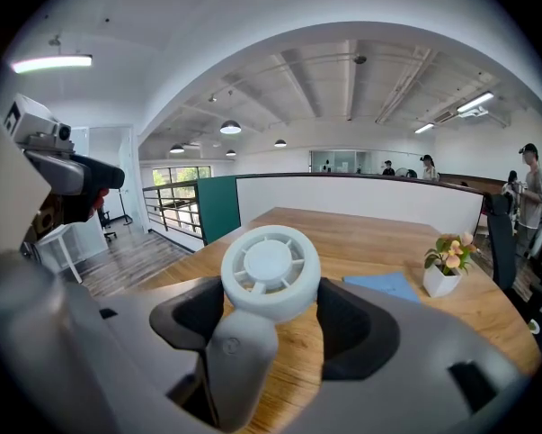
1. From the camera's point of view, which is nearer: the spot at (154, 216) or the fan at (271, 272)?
fan at (271, 272)
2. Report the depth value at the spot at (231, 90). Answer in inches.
117.4
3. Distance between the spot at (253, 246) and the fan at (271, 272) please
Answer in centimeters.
2.5
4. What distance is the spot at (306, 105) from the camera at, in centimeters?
405.8
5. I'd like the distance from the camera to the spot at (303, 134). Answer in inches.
222.0
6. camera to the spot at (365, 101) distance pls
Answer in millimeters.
3137
